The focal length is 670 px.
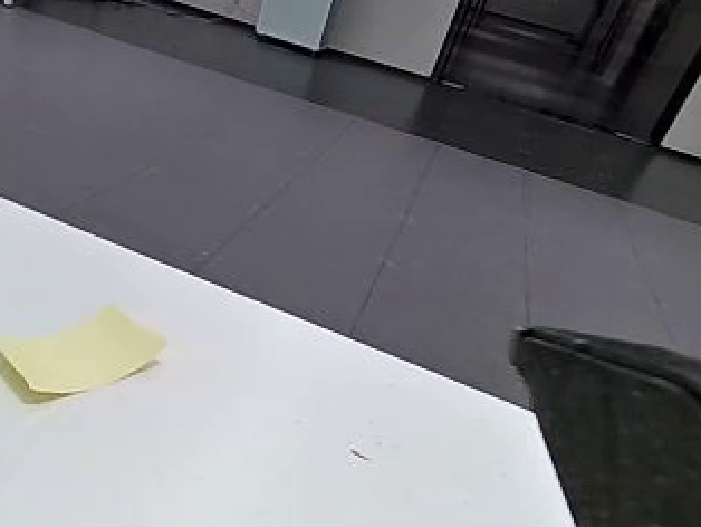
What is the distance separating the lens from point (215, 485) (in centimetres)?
30.0

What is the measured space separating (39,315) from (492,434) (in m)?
0.279

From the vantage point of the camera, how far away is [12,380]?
1.044 ft

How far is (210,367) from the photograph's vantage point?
0.386 metres

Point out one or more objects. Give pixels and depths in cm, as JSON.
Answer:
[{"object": "yellow note", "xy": [81, 356], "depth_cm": 35.0}]

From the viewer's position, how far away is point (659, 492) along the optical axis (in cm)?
7.3

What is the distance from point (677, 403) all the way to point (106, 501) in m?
0.255

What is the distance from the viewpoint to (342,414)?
0.386 m

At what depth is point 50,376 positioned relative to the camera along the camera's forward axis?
1.066ft

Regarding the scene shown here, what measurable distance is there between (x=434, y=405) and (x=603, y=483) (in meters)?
0.349

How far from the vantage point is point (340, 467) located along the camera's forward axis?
1.122 feet

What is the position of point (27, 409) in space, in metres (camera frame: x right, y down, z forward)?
(-0.155, 0.070, 0.302)

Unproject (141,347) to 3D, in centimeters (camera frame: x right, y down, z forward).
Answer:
(-11.9, 4.7, 37.1)

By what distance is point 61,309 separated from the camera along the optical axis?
0.388m

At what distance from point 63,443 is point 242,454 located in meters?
0.087
